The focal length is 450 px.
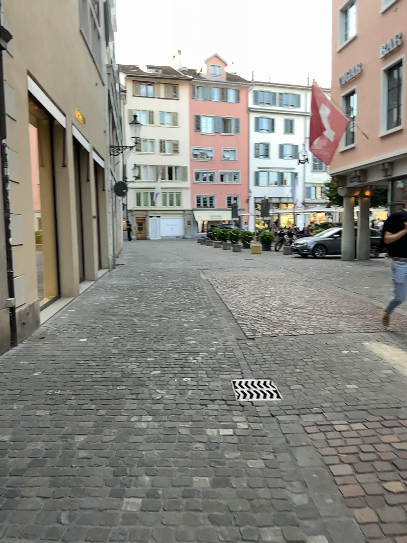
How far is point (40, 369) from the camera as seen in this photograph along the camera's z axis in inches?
166

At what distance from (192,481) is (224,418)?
87 centimetres

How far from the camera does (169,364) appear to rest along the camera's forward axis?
439 centimetres

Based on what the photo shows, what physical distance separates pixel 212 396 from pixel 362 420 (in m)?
1.14

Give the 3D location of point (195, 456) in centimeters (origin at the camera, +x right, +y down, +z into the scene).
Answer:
(-5, 112, 266)

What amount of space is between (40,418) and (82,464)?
0.77 metres

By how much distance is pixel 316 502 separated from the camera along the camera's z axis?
7.31 feet

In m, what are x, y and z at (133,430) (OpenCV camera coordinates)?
(-0.45, 1.08, 2.97)

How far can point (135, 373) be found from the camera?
411 cm

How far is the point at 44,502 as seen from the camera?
219 centimetres

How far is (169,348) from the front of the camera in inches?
195

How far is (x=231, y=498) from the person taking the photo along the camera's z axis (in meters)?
2.26

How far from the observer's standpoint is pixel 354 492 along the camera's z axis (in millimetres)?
2295

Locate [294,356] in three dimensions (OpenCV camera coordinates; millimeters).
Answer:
(951, 938, 4668)

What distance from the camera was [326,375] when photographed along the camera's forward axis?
4078mm
